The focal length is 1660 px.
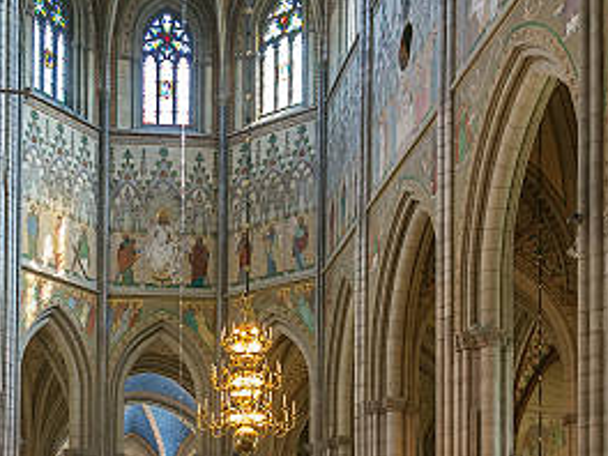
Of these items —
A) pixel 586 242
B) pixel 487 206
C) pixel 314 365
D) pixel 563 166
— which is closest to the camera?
pixel 586 242

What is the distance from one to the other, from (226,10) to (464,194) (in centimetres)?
1772

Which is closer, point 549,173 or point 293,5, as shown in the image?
point 549,173

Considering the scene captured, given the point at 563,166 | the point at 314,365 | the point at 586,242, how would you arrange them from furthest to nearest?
the point at 314,365 → the point at 563,166 → the point at 586,242

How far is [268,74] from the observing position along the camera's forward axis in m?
40.7

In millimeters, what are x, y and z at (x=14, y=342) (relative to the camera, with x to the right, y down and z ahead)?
(-5999, 2370, 34187)

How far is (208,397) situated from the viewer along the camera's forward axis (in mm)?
40679

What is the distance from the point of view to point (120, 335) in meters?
39.4

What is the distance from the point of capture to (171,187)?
4014 centimetres

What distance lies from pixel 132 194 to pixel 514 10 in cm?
1934

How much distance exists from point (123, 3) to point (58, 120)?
14.4ft

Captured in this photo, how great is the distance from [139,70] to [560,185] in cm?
1408

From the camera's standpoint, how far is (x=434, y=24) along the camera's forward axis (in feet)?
87.4

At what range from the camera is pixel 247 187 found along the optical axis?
3982cm

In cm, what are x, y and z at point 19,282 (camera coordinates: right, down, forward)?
(-611, 116, 3542)

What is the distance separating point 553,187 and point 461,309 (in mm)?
6770

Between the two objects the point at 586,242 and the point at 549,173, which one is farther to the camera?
the point at 549,173

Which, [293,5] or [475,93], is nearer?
[475,93]

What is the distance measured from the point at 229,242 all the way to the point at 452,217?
607 inches

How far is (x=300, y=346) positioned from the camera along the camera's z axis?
3778 centimetres

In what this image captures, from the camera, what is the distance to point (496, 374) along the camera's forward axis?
24.3 m

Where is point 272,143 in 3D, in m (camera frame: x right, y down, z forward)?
(-0.74, -1.99, 39.54)

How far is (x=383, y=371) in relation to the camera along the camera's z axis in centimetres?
3175
